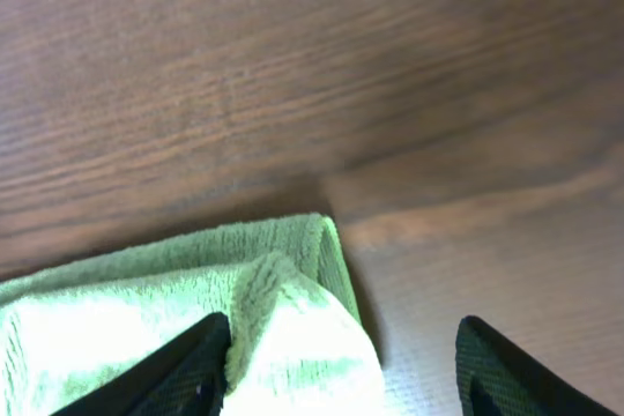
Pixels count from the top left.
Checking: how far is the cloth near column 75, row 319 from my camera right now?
185 millimeters
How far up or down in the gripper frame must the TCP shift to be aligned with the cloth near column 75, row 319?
down by 57 millimeters
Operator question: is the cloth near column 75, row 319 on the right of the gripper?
no
